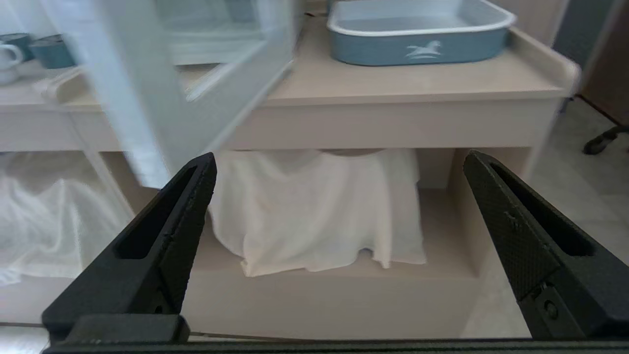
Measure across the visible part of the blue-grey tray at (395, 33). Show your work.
Physical span ≈ 32.3 cm
Opposite edges: (329, 33), (508, 33)
Apparent span = 508 − 329 = 179 px
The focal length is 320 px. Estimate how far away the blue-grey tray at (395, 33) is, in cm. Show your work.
Distance from the camera = focal length × physical span / apparent span = 320 × 32.3 / 179 = 57.7 cm
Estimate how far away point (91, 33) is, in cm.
22.5
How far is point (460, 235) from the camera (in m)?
0.885
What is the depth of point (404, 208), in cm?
79.3
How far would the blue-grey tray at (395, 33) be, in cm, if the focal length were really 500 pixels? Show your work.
Distance from the camera = focal length × physical span / apparent span = 500 × 32.3 / 179 = 90.2 cm
